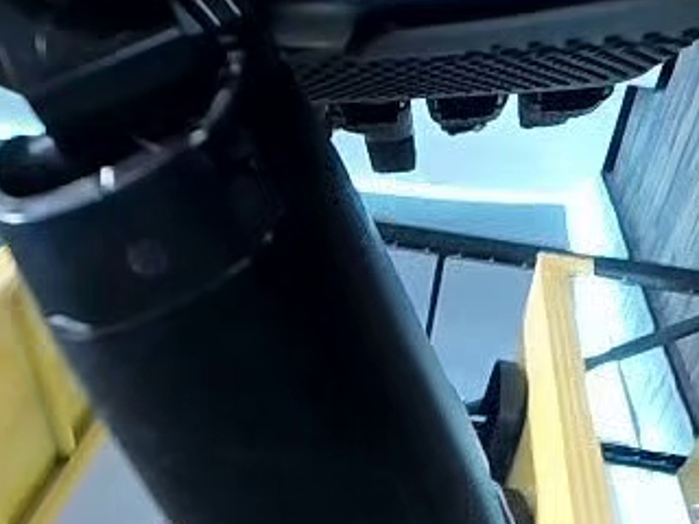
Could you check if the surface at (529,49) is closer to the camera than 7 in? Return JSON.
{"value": true}
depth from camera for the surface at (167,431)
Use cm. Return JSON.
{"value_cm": 6.7}
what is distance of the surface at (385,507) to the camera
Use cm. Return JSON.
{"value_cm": 7.2}
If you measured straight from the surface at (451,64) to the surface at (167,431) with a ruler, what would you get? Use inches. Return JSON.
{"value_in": 1.9}
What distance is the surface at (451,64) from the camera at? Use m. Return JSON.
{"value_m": 0.072}
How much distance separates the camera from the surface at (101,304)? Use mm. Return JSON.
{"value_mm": 62}
